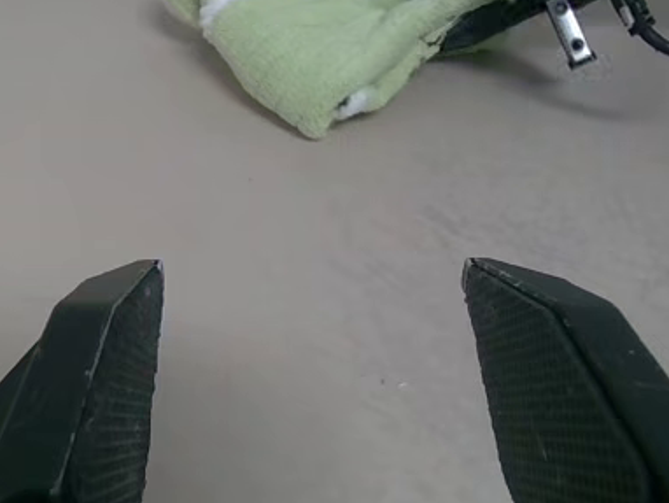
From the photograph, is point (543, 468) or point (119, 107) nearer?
point (543, 468)

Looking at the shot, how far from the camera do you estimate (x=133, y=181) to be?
288 millimetres

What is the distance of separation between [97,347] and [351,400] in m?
0.15

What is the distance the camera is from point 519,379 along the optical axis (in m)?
0.09

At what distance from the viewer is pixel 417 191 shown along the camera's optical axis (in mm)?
291

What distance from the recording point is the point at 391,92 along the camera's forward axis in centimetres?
33.0

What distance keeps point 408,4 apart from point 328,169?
0.10 m

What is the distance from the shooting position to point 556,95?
35.6 cm

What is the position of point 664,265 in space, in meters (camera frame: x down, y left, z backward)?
(0.005, -0.124, -0.278)

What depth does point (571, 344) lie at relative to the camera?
0.248 ft

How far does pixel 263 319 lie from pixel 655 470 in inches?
7.05

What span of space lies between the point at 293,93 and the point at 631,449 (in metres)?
0.26

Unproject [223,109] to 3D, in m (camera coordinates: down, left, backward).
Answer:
(-0.069, 0.054, -0.329)

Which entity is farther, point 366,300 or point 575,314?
point 366,300

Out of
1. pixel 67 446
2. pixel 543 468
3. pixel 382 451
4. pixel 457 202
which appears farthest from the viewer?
pixel 457 202

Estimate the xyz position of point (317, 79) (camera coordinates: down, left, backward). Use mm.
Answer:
(-76, 8, -304)

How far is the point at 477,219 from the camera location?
11.13 inches

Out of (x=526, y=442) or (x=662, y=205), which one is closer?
(x=526, y=442)

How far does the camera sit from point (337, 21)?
1.063ft

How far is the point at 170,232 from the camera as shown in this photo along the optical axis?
267 millimetres

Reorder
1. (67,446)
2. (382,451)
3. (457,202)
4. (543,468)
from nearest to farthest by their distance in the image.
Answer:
(67,446), (543,468), (382,451), (457,202)

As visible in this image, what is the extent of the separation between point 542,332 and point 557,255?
0.20m

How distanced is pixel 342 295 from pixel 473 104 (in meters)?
0.15
